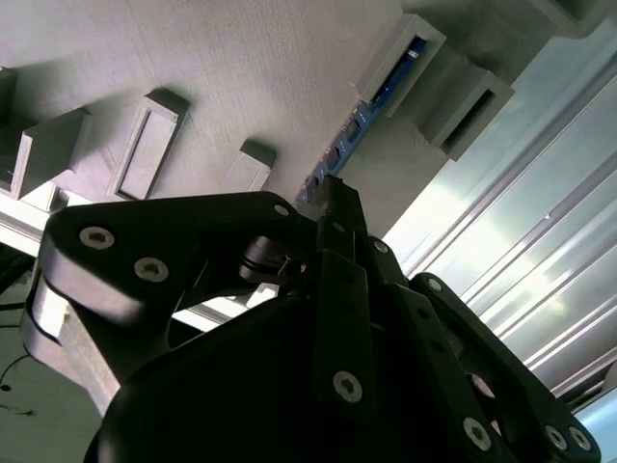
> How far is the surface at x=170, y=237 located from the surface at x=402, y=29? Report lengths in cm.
I get 11.7 cm.
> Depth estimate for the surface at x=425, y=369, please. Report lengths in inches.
3.1 in from the camera.
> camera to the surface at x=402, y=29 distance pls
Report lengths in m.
0.143 m from the camera.
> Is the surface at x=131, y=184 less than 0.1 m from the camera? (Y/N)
N.
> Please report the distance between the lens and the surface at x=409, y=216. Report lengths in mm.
Depth: 210 mm.
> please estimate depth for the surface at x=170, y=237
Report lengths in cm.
The camera is 8.6 cm from the surface at x=170, y=237.
